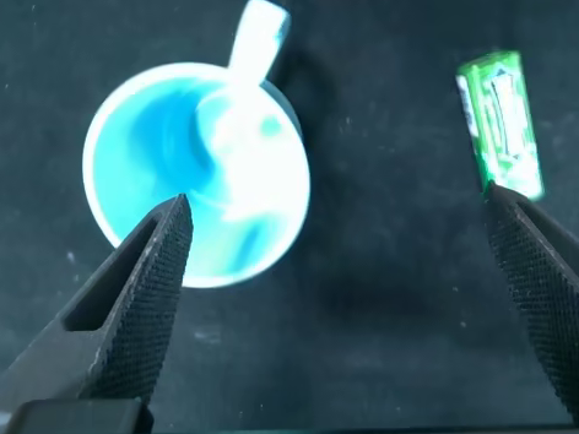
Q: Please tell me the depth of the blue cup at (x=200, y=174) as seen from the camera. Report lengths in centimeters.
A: Approximately 23.3 centimeters.
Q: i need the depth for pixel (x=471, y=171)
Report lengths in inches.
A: Approximately 9.2 inches.
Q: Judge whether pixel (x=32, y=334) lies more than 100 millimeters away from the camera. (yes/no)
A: Yes.
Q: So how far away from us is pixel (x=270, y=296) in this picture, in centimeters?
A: Approximately 26.3 centimeters.
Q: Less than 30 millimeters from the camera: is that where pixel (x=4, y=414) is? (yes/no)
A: No.
